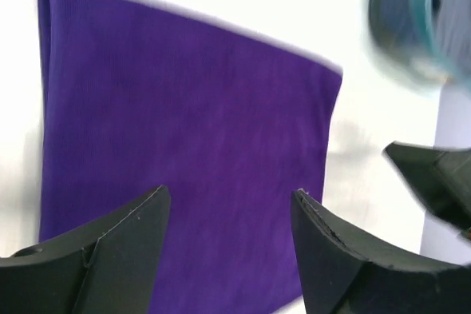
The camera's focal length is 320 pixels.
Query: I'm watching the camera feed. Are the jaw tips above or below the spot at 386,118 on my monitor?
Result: In the shot, the jaw tips are below the spot at 386,118.
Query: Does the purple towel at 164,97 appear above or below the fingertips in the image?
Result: In the image, the purple towel at 164,97 is above the fingertips.
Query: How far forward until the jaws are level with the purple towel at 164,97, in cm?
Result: Moving straight along its axis, the tool tip reaches the level of the purple towel at 164,97 after 10.0 cm.
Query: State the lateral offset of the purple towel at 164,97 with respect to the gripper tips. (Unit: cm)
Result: The left/right gap between the gripper fingers and the purple towel at 164,97 measures 5.1 cm left.
